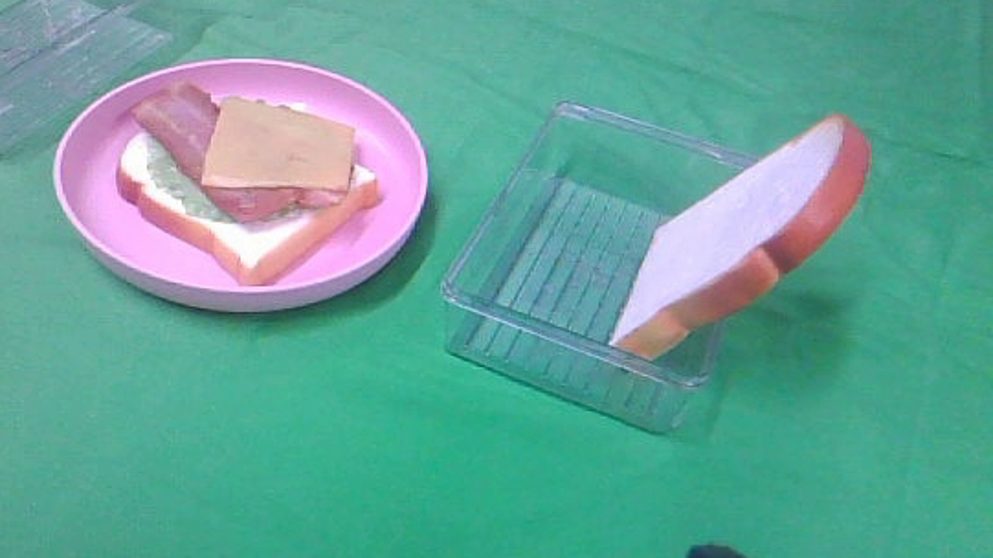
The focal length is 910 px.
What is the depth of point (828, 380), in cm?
48.8
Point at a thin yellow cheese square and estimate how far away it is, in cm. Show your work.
Location: (265, 147)
Edges: (209, 141), (354, 146)
Size in the image = √((354 - 209)² + (146 - 141)²) = 145 px
True size ≈ 8.2 cm
Depth = focal length × true size / size in the image = 910 × 8.2 / 145 = 51.5 cm
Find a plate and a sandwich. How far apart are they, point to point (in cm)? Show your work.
Plate: pixel (158, 263), depth ≈ 49.2 cm
Sandwich: pixel (252, 180), depth ≈ 49.8 cm
Difference in the image plane ≈ 6.7 cm
Depth difference = 49.8 - 49.2 = 0.6 cm
Total distance = √(difference in the image plane² + depth difference²) = √(6.7² + 0.6²) = 6.7 cm
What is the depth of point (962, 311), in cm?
53.6
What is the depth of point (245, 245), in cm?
48.2
